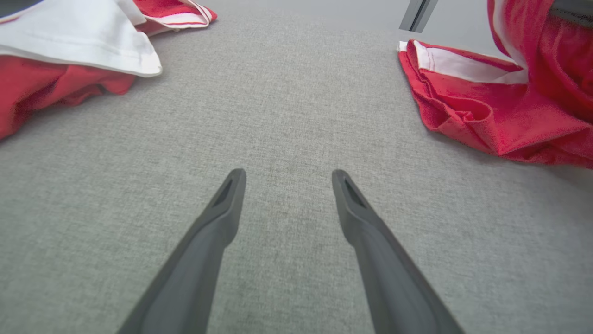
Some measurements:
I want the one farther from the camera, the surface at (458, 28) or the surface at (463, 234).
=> surface at (458, 28)
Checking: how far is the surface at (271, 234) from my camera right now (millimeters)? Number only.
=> 123
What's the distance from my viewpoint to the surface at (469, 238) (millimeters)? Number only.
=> 129
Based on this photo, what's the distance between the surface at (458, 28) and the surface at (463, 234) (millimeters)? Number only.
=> 683
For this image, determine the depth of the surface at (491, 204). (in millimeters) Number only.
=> 142
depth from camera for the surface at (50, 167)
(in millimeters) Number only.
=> 135
